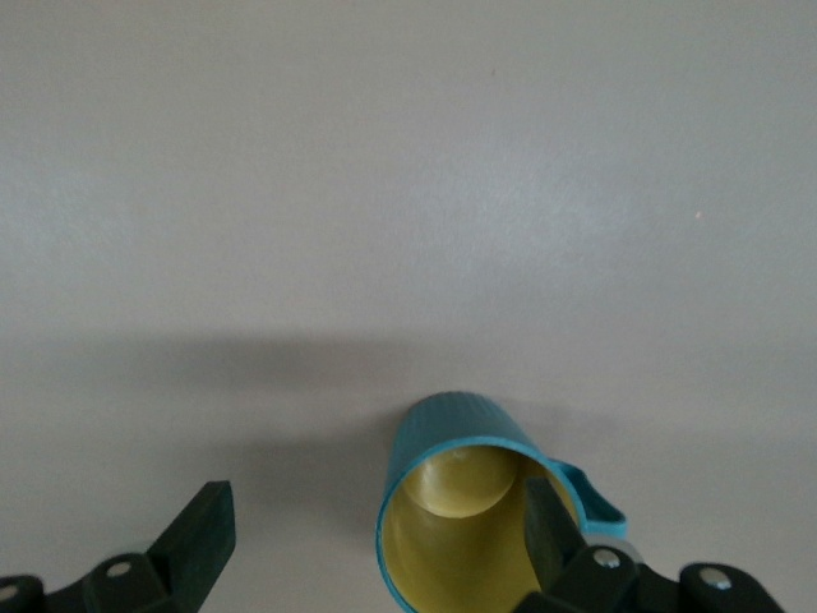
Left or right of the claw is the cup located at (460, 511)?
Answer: right
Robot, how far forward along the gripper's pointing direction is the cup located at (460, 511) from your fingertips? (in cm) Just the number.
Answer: 10.5
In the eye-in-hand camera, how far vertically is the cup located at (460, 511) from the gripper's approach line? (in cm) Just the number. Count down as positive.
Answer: 6.7
